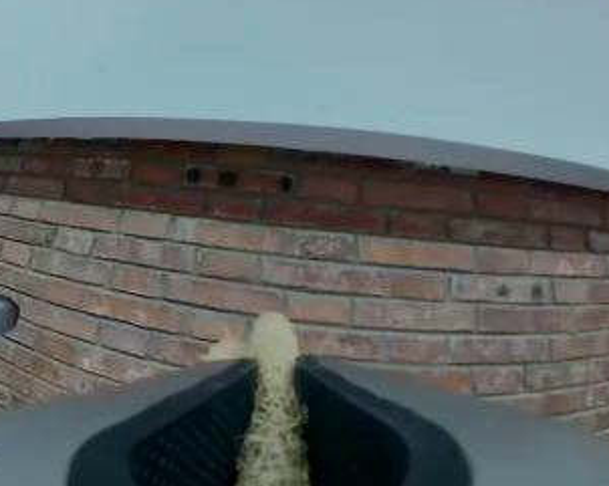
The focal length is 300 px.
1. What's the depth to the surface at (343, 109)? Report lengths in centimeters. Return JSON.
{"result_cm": 46.1}
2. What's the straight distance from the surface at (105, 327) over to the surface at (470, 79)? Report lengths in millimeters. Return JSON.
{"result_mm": 846}
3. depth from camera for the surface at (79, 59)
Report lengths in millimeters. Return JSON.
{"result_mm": 479}
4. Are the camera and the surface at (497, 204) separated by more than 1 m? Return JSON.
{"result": false}
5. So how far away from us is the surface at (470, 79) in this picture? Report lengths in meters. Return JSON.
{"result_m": 0.475}
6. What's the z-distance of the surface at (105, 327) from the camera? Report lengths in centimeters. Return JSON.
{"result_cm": 53.6}
